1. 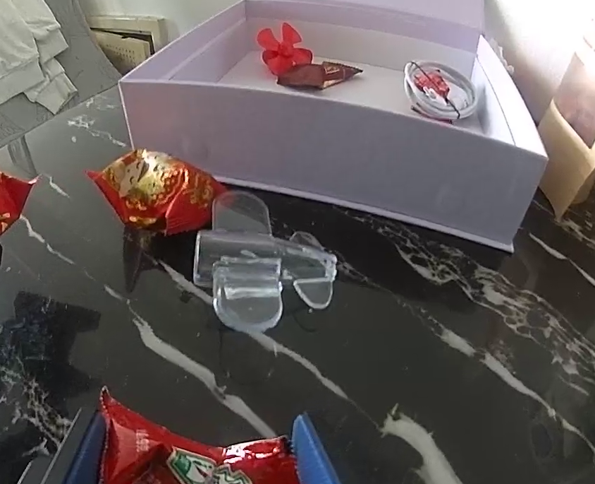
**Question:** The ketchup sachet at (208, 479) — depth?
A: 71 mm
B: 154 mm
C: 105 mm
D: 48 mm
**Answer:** C: 105 mm

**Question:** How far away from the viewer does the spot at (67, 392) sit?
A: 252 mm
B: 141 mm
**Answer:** B: 141 mm

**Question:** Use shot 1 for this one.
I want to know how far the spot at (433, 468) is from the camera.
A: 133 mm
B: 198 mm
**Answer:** A: 133 mm

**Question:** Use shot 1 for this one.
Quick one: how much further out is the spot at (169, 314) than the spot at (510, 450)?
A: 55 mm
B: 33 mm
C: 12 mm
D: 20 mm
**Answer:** B: 33 mm

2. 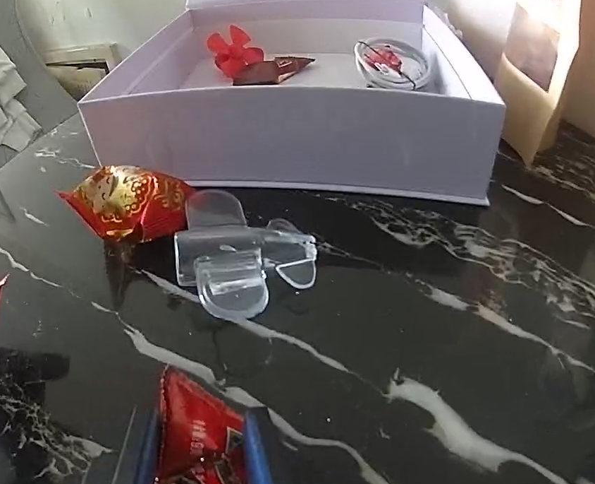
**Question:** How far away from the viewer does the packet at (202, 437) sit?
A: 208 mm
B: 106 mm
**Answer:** B: 106 mm

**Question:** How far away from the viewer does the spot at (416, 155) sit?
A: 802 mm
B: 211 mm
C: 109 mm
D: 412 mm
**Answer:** B: 211 mm

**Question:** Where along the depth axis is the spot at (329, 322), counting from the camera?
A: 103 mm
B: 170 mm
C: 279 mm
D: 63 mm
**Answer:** B: 170 mm

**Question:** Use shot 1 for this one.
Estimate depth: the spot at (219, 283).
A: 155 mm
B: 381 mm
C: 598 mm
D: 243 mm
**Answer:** A: 155 mm

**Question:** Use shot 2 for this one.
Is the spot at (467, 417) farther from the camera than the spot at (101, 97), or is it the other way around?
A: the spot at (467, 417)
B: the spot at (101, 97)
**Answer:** B: the spot at (101, 97)

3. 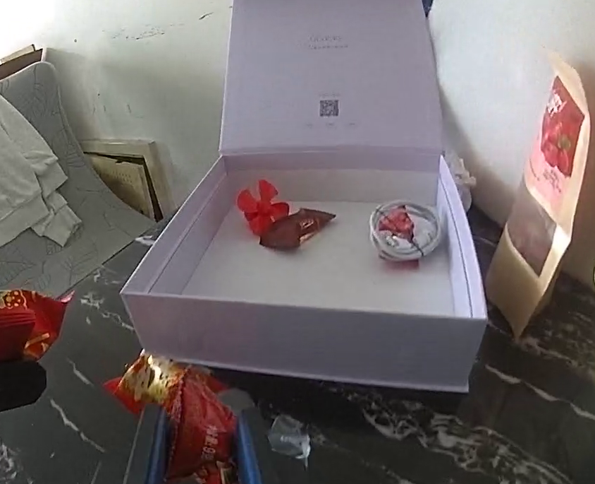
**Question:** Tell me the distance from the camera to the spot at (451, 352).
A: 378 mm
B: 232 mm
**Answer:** B: 232 mm

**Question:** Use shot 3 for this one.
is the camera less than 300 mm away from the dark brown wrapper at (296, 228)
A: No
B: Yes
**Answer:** A: No

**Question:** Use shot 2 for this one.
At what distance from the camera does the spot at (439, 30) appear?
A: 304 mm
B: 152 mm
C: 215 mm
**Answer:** A: 304 mm

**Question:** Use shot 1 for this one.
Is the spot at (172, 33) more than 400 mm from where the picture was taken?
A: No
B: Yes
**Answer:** B: Yes

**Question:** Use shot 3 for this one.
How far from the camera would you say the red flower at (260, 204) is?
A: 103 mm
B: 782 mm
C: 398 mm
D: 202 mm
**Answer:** C: 398 mm

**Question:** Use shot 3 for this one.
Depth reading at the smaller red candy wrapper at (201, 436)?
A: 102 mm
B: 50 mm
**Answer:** A: 102 mm

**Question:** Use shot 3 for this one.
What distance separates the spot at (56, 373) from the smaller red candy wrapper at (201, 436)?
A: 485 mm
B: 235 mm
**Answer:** B: 235 mm

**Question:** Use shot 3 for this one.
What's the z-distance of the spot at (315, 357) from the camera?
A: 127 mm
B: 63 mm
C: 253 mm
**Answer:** C: 253 mm

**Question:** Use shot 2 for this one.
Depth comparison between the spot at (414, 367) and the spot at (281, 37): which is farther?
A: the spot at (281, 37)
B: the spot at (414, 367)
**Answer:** A: the spot at (281, 37)

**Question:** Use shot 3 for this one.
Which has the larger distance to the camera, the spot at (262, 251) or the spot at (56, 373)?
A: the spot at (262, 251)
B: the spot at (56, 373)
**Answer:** A: the spot at (262, 251)

